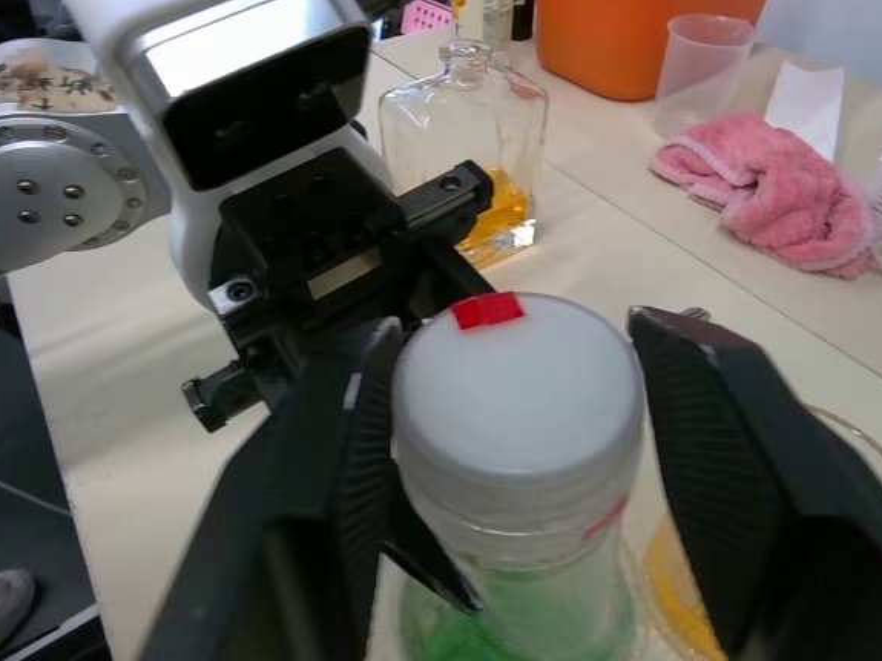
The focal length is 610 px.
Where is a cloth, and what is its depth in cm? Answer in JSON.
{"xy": [773, 186], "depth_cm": 40.1}
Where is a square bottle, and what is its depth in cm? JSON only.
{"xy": [468, 140], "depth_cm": 34.3}
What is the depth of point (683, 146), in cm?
47.9
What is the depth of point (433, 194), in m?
0.150
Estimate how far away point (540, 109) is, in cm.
35.5
